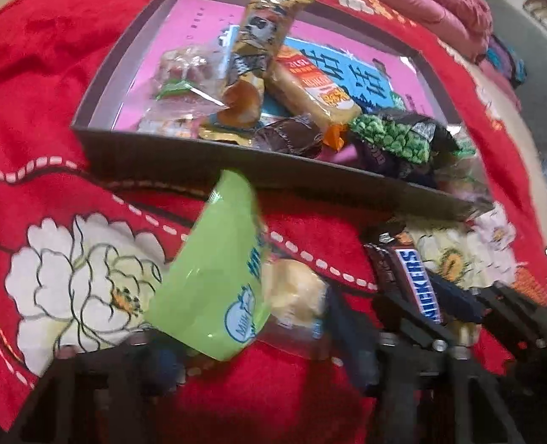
**Which has the lower depth value, the point at (309, 55) or the point at (119, 332)? Tell me briefly.**
Looks like the point at (119, 332).

**The point at (411, 146) vs the point at (444, 192): is the first one nearer the camera? Answer yes or no.**
yes

**Let me know the depth of the point at (342, 12). Measure in inches. Tell me briefly.**
Depth: 9in.

**please estimate depth for the point at (60, 102)
Measure in inches. Answer in a sentence.**
I'd say 4in.

